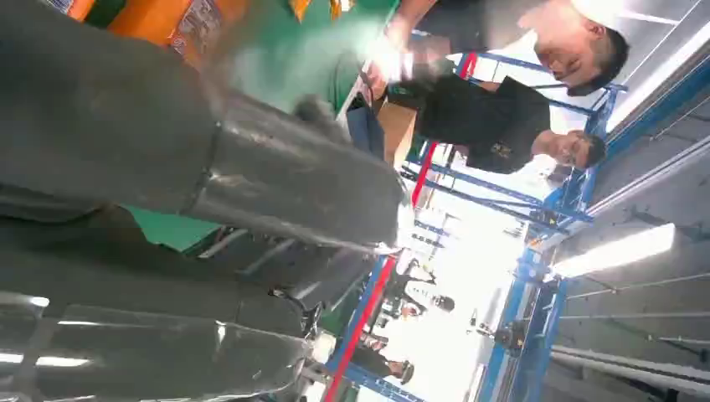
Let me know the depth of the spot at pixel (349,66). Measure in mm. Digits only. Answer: 824
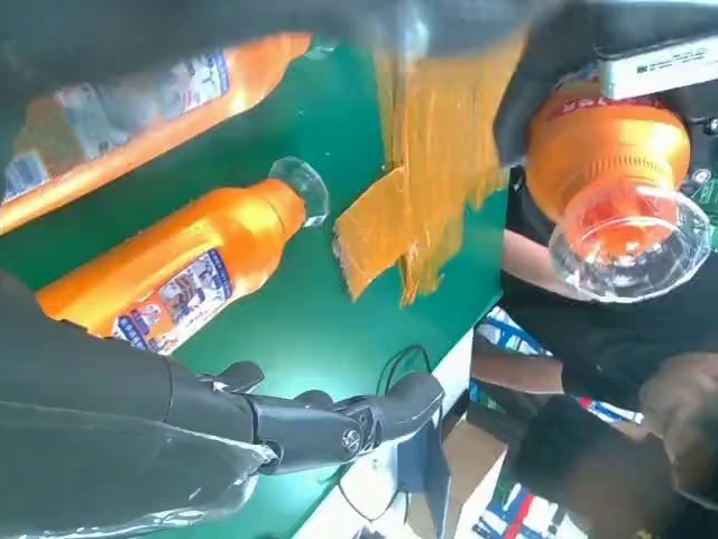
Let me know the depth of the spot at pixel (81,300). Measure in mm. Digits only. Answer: 276
